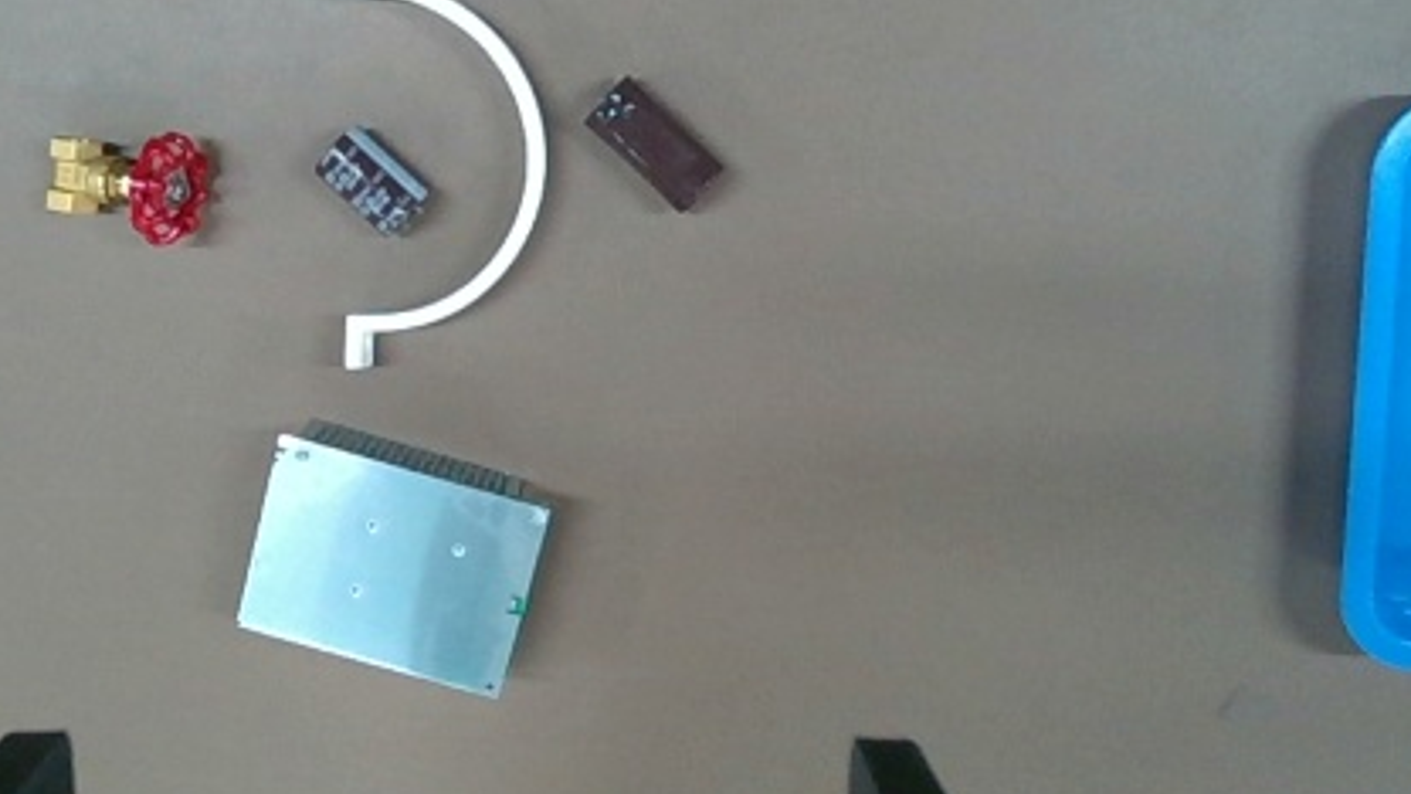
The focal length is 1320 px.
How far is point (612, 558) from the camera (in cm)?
64.8
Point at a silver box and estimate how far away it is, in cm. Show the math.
Position in the image: (391, 551)
Opposite edges: (264, 520), (529, 593)
Size in the image = sqrt((529 - 264)**2 + (593 - 520)**2) = 275 px
Real size ~ 12.9 cm
Distance from the camera = focal length * real size / size in the image = 1320 * 12.9 / 275 = 61.9 cm
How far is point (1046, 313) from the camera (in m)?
0.61
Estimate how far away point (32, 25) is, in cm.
62.5
